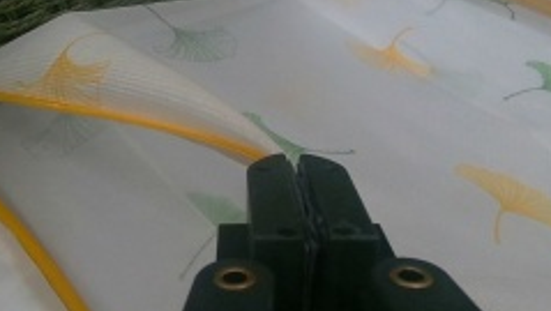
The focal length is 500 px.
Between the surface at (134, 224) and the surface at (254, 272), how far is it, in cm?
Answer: 16.7 cm
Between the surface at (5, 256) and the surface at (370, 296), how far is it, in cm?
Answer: 18.9 cm
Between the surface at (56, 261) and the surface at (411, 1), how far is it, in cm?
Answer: 30.8 cm
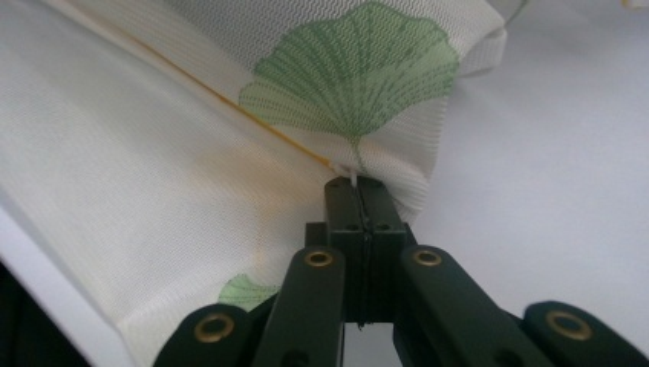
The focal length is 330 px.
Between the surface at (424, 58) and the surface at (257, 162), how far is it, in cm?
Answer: 8.0 cm
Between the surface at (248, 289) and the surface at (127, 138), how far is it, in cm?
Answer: 8.5 cm
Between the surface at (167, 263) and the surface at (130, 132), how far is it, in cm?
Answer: 5.9 cm
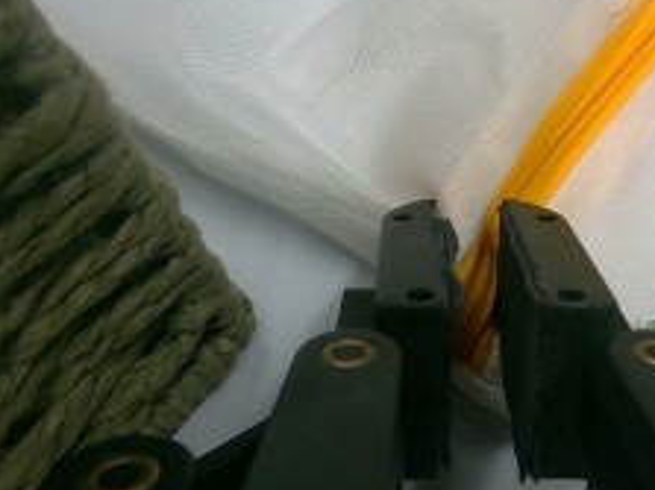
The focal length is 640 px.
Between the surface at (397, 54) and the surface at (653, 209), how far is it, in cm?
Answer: 5.8 cm
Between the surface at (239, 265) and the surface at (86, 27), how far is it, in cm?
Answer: 6.8 cm
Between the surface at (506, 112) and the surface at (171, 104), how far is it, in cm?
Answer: 6.4 cm
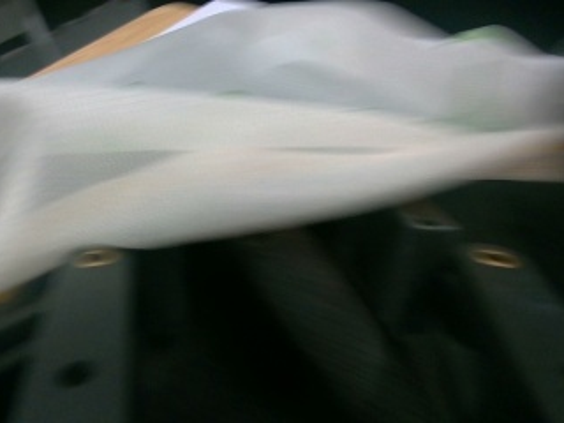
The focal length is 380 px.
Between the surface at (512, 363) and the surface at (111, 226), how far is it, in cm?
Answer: 8.1 cm
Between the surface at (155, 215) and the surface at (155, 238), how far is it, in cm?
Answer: 0.6 cm
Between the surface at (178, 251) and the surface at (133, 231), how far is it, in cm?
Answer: 1.2 cm
